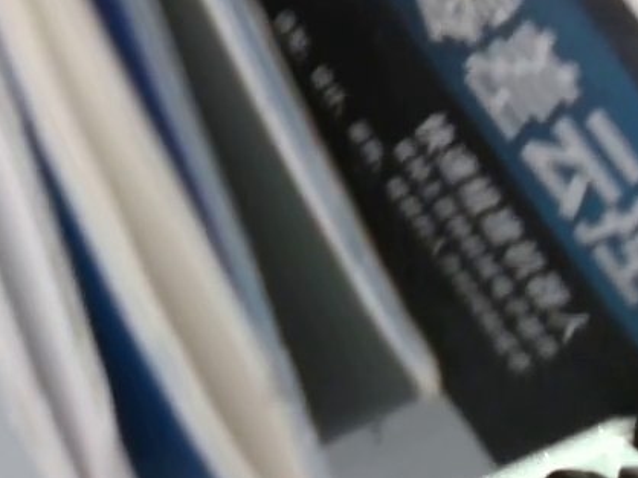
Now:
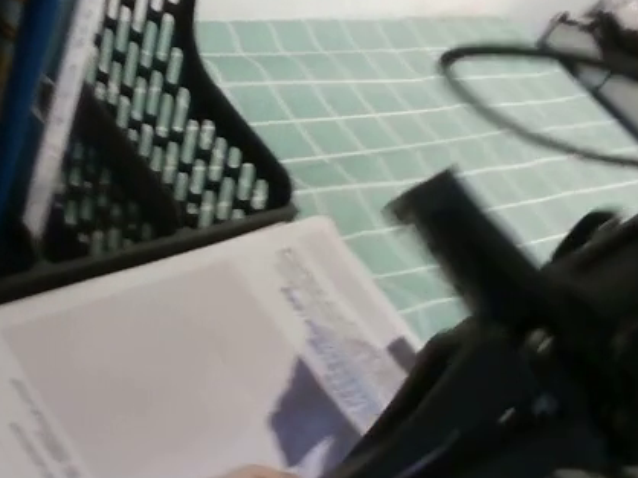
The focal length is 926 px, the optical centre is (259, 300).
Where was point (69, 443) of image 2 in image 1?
out of view
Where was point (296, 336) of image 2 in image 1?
out of view
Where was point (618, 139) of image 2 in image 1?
out of view
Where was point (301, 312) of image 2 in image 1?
out of view
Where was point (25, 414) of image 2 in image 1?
out of view
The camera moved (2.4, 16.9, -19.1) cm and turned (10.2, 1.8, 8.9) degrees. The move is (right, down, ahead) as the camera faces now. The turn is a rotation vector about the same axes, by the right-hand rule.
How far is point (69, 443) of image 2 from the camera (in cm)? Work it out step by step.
Match in image 1: out of view, so can't triangulate
Depth ≈ 35.1 cm
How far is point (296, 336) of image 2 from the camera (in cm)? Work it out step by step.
Match in image 1: out of view, so can't triangulate
Depth ≈ 43.7 cm
